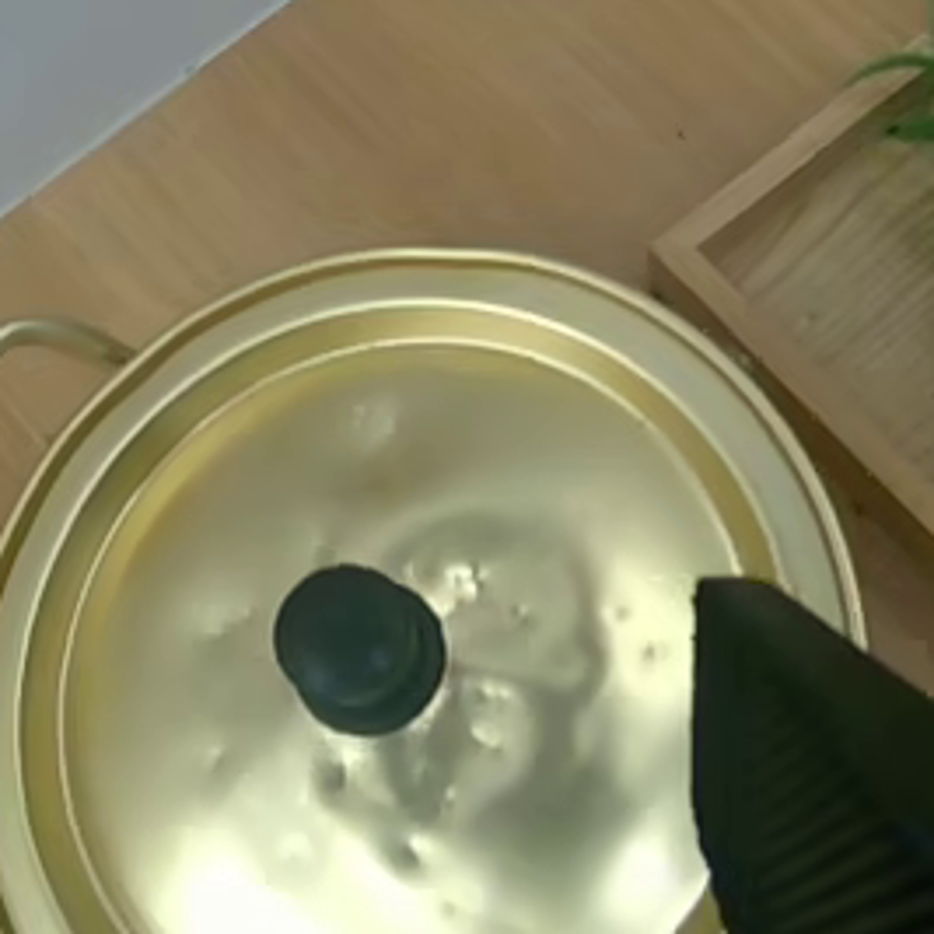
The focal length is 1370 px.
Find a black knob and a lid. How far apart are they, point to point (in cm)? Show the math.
Black knob: pixel (358, 634), depth: about 22.4 cm
Lid: pixel (334, 855), depth: about 23.6 cm
Offset in the image plane: about 4.2 cm
Depth offset = 23.6 - 22.4 = 1.2 cm
Straight-line distance = sqrt(offset in the image plane^2 + depth offset^2) = sqrt(4.2^2 + 1.2^2) = 4.4 cm
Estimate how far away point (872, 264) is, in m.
0.331
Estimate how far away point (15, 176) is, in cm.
39.7
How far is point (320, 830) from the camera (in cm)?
23.8
